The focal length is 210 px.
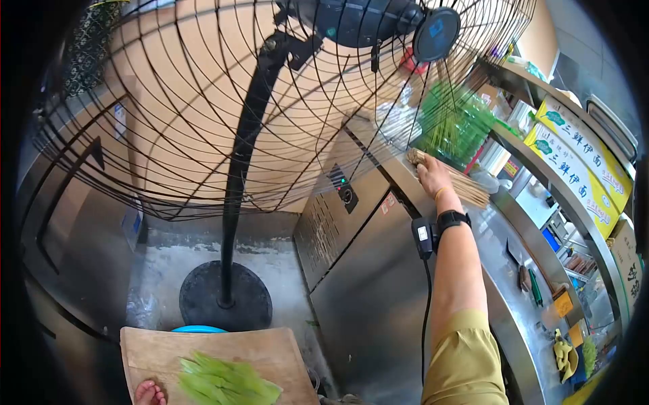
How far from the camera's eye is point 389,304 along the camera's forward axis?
752 millimetres

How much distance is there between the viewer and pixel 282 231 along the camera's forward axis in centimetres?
107.4

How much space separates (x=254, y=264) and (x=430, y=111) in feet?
3.30

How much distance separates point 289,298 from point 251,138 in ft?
2.75

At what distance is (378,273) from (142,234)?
3.654 ft

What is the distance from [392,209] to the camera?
0.85 m

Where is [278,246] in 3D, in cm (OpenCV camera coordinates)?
(-29.2, 20.9, 107.7)

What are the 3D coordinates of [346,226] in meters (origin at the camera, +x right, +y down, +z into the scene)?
(0.045, 0.060, 0.673)

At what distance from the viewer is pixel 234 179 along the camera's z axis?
34.0 centimetres

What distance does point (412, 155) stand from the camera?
49.8 centimetres

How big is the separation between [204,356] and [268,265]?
2.237ft

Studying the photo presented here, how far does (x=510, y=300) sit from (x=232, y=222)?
567 millimetres

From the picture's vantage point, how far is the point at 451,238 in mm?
264

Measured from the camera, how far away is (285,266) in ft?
3.41

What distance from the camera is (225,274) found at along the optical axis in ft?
1.74

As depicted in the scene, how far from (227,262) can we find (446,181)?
22.42 inches

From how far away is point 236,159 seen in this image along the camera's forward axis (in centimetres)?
31.4

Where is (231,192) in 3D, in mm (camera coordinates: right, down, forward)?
(-190, -27, 357)
